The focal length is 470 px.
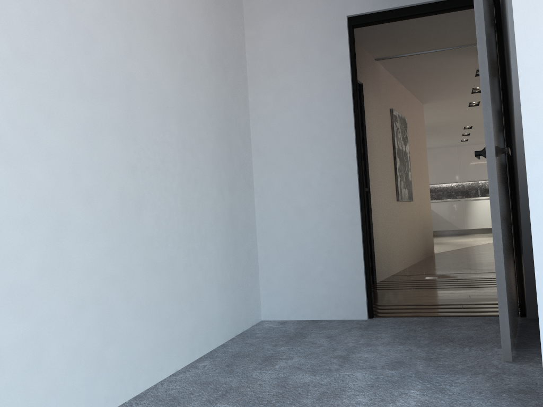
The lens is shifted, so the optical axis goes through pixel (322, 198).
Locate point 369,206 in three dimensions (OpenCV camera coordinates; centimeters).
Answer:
(49, 8, 487)

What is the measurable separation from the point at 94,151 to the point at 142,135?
334mm

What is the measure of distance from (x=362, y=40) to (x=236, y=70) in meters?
2.00

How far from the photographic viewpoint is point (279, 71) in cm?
335

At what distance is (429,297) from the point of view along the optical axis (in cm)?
381

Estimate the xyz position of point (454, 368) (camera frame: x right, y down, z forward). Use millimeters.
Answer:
(581, 752, 2065)

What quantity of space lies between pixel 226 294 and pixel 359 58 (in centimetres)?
305

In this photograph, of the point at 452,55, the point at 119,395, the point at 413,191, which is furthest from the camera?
the point at 413,191

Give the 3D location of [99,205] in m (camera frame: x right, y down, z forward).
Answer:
(-0.89, 0.03, 1.86)

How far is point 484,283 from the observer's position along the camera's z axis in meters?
4.36

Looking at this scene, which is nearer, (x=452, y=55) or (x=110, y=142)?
(x=110, y=142)

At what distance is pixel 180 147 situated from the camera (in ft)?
8.10

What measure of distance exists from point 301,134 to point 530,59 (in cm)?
195

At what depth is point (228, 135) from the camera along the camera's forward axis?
3041mm

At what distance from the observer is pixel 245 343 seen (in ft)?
8.98

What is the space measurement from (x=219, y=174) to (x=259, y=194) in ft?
1.78

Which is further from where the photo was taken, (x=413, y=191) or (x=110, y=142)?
(x=413, y=191)

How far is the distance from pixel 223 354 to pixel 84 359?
35.7 inches

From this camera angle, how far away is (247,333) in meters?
2.99

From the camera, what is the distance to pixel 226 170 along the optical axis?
9.76 feet

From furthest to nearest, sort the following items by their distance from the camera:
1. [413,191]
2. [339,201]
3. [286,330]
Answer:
1. [413,191]
2. [339,201]
3. [286,330]

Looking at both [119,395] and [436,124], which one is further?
[436,124]

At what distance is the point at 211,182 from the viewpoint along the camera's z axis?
2771 mm
